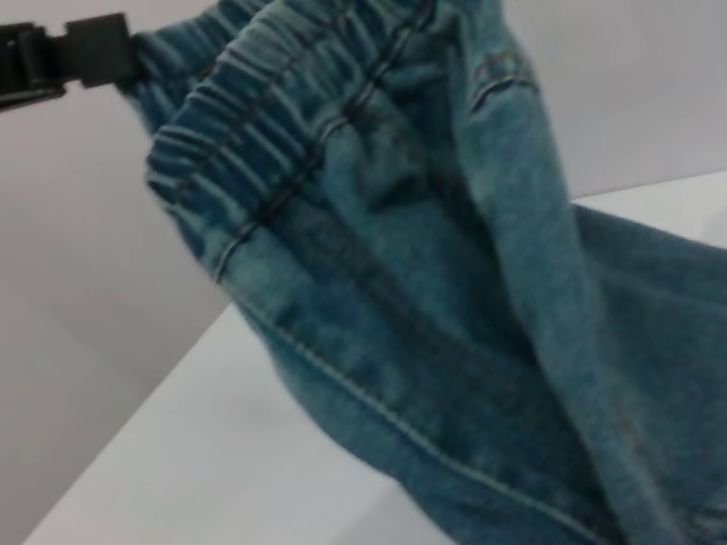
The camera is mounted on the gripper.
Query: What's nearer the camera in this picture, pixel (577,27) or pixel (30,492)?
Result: pixel (577,27)
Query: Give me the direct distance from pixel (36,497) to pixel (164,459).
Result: 389 millimeters
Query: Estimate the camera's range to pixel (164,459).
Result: 561 millimeters
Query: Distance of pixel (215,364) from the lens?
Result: 635 millimeters
